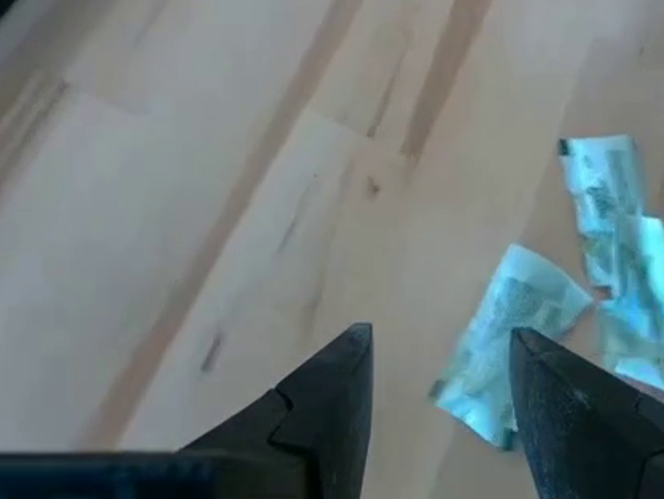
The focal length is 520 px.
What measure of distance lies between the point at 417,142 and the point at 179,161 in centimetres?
8.0

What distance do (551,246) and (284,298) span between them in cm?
9.4

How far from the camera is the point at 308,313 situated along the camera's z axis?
6.40 inches

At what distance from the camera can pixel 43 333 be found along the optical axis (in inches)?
6.16

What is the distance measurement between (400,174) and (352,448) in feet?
0.378

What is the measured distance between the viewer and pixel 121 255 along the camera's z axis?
16.4 centimetres

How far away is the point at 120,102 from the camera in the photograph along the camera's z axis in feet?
0.585

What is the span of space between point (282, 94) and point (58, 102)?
0.070 meters

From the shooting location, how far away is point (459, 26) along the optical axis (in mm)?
199

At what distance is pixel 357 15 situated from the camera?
0.196 meters

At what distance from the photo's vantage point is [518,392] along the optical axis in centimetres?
9.7

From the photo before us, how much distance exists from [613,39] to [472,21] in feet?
0.205

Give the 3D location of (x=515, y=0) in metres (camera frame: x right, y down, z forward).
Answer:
(0.075, -0.102, 0.204)

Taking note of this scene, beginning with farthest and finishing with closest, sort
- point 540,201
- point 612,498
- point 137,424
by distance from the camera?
point 540,201 > point 137,424 > point 612,498

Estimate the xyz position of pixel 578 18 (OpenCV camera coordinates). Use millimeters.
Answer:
(103, -97, 205)

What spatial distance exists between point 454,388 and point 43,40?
17.4 centimetres

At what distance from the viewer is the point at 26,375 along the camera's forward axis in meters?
0.153

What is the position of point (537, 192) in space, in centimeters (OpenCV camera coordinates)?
(7.5, -2.1, 18.0)

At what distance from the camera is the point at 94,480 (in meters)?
0.037

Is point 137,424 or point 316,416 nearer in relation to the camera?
point 316,416

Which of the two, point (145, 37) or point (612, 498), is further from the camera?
point (145, 37)

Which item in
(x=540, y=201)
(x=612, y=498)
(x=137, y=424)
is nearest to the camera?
(x=612, y=498)

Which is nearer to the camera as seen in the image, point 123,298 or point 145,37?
point 123,298
